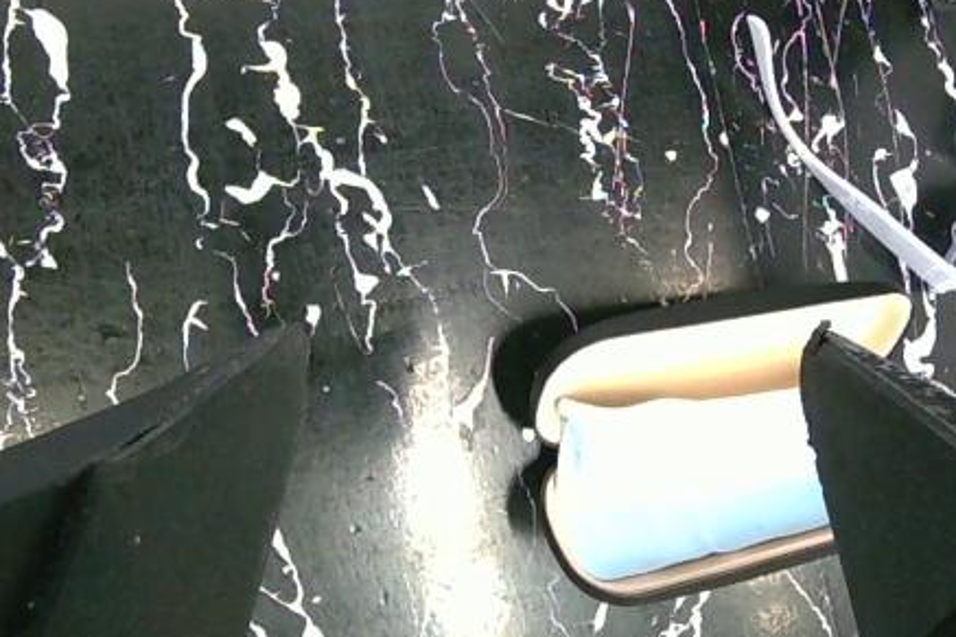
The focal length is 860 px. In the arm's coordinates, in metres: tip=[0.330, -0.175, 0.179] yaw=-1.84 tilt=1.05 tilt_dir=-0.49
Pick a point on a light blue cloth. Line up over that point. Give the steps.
Light blue cloth: at (663, 482)
Spot straight below the gripper: (389, 356)
Offset right in the picture ~ 0.102 m
Offset up in the picture ~ -0.046 m
Picture right, in the arm's axes = (cos(yaw), sin(yaw)) = (cos(-1.84), sin(-1.84)) = (-0.266, -0.964)
Picture up, in the arm's axes = (-sin(yaw), cos(yaw)) = (0.964, -0.266)
Move = offset right * picture right + offset up * picture up = 0.102 * (-0.266, -0.964) + (-0.046) * (0.964, -0.266) = (-0.071, -0.086) m
Goal = tip + move = (0.330, -0.175) + (-0.071, -0.086) = (0.259, -0.261) m
Length of the move = sqrt((-0.071)**2 + (-0.086)**2) = 0.112 m
Already lined up (within 0.02 m)? 0.112 >= 0.02, so no
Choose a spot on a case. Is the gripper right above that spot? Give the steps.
Case: at (731, 342)
Spot straight below the gripper: (389, 356)
Offset right in the picture ~ 0.117 m
Offset up in the picture ~ 0.007 m
Picture right, in the arm's axes = (cos(yaw), sin(yaw)) = (cos(-1.84), sin(-1.84)) = (-0.266, -0.964)
Picture up, in the arm's axes = (-sin(yaw), cos(yaw)) = (0.964, -0.266)
Move = offset right * picture right + offset up * picture up = 0.117 * (-0.266, -0.964) + 0.007 * (0.964, -0.266) = (-0.024, -0.115) m
Goal = tip + move = (0.330, -0.175) + (-0.024, -0.115) = (0.306, -0.290) m
Length of the move = sqrt((-0.024)**2 + (-0.115)**2) = 0.117 m
Lined up (within 0.02 m)? 0.117 >= 0.02, so no
